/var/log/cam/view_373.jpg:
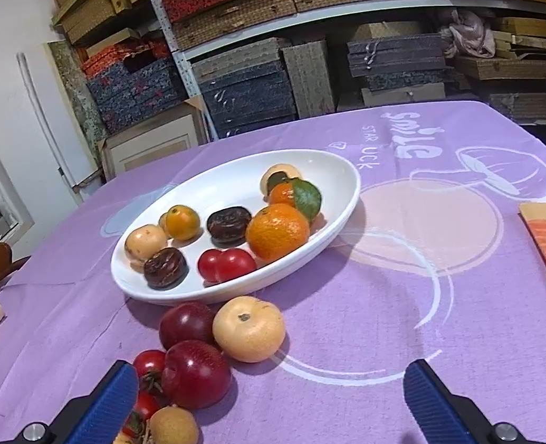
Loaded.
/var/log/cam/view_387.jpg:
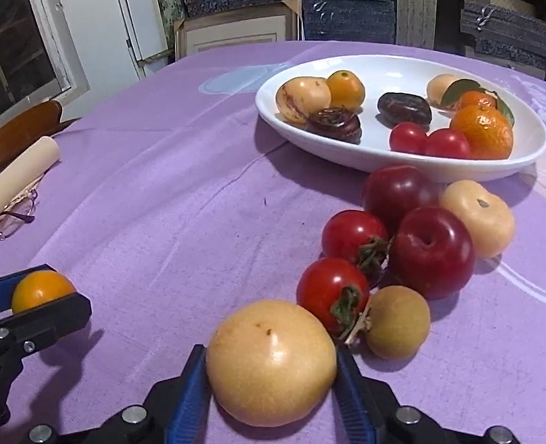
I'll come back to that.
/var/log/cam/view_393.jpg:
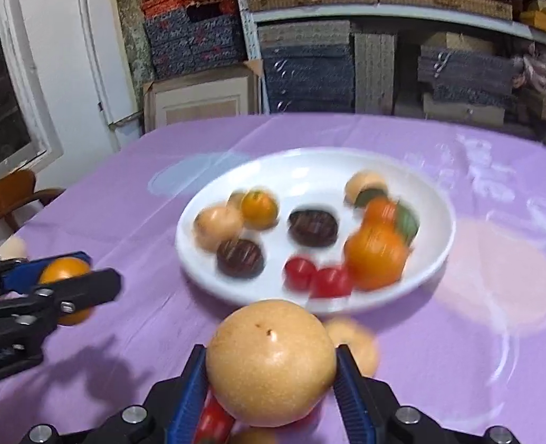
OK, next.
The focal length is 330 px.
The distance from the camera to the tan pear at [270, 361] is 93 millimeters.
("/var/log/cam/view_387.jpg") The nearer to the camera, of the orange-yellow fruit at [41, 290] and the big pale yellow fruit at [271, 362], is the big pale yellow fruit.
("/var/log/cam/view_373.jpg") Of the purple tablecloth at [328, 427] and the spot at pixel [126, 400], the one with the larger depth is the purple tablecloth at [328, 427].
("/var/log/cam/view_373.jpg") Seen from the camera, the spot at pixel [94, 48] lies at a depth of 1410 millimeters.
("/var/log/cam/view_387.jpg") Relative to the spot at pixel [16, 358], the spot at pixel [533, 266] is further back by 52 millimeters.
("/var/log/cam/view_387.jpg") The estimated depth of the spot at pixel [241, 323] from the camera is 102 millimeters.
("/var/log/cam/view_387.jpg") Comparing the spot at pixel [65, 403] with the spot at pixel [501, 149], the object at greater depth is the spot at pixel [501, 149].
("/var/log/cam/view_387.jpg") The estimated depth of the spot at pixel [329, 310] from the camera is 117 millimeters.
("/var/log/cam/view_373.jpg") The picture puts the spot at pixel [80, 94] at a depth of 1465 millimeters.
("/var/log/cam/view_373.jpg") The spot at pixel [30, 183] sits 1208 millimeters from the camera.
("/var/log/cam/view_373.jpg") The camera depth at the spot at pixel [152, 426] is 138 millimeters.
